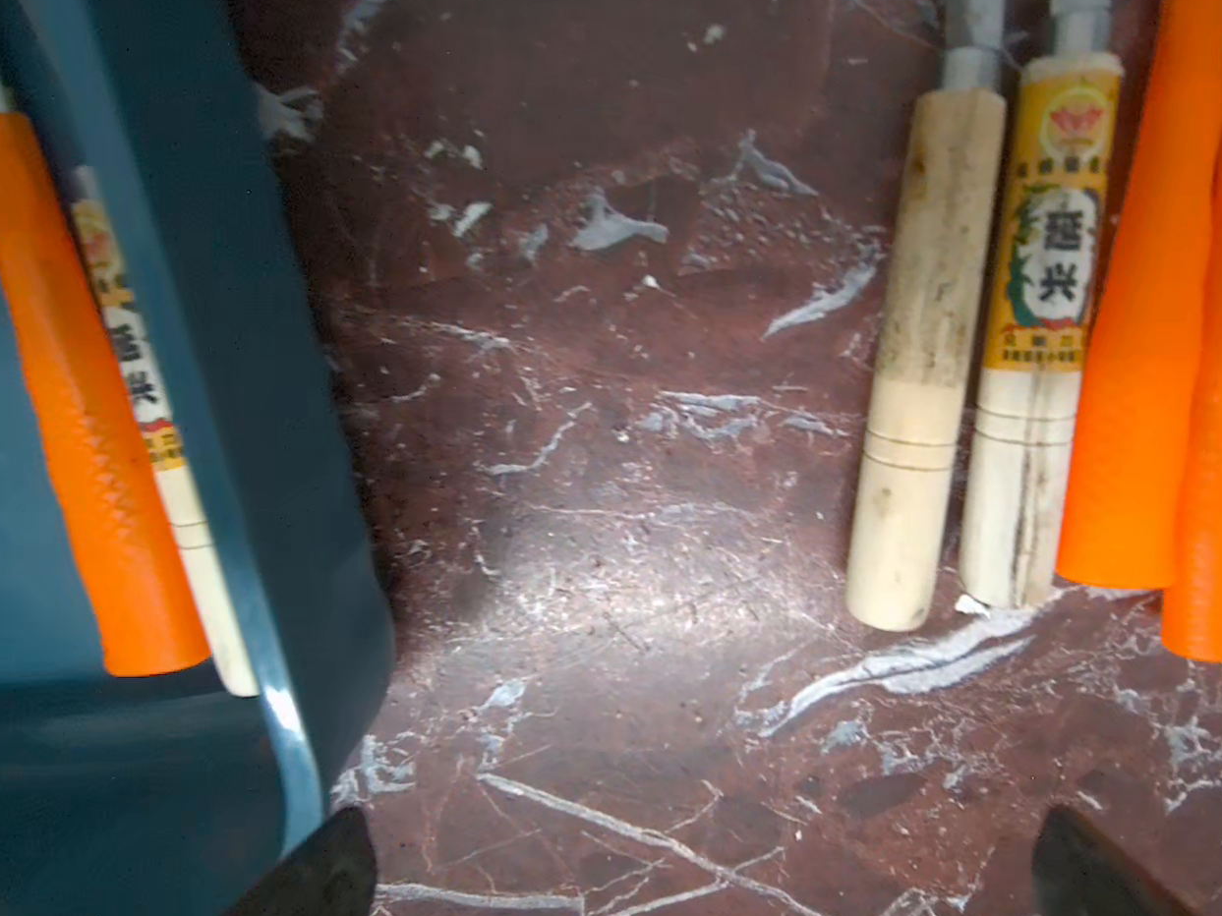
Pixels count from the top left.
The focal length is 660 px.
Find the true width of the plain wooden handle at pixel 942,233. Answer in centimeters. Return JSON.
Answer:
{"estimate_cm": 2.2}
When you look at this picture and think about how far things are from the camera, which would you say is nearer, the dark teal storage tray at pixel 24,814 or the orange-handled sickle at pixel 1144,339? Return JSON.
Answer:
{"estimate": "orange-handled sickle"}
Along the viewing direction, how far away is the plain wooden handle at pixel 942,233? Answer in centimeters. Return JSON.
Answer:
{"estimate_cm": 15.8}
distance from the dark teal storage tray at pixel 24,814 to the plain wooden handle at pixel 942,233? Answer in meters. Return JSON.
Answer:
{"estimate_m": 0.306}
